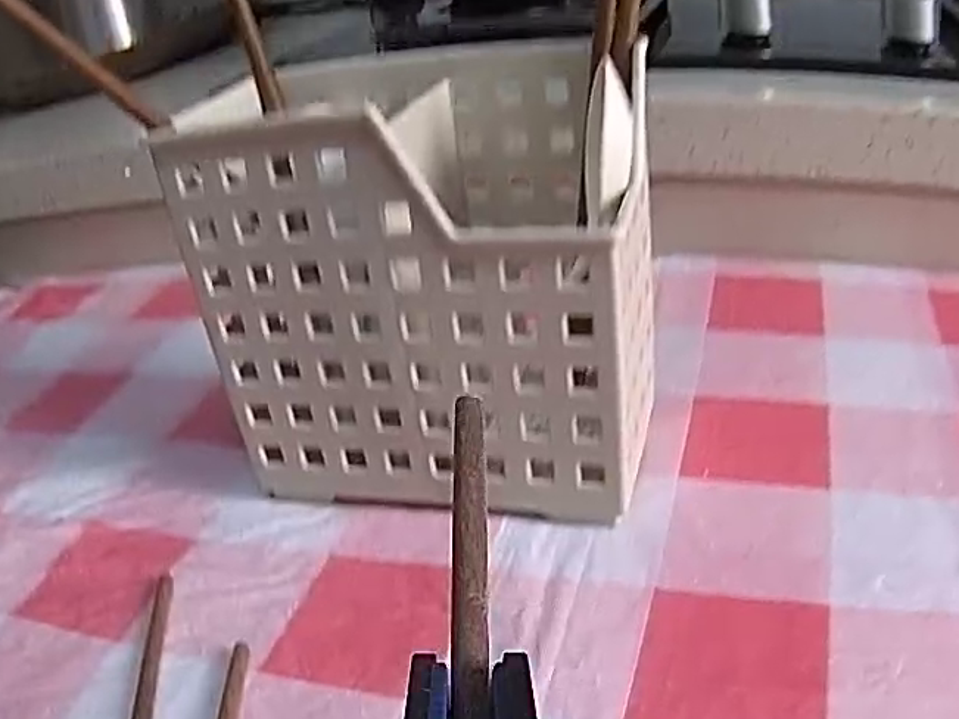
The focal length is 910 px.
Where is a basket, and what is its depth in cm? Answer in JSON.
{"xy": [354, 298], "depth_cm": 27.8}
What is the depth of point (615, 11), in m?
0.267
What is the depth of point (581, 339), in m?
0.265
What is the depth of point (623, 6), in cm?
26.7
